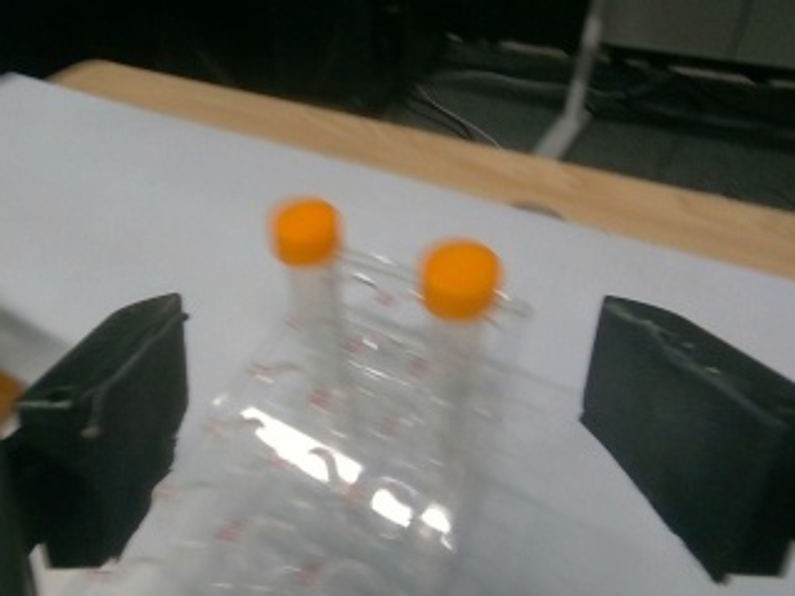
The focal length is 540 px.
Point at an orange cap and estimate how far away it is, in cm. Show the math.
Pixel: (463, 266)
Edge pixels: (423, 280), (500, 280)
Size in pixels = 500 − 423 = 77 px
Actual size ≈ 1.9 cm
Distance from the camera = focal length × actual size / size in pixels = 540 × 1.9 / 77 = 13.3 cm
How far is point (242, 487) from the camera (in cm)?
22.6
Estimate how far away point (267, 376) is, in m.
0.268
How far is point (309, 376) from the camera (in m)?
0.266
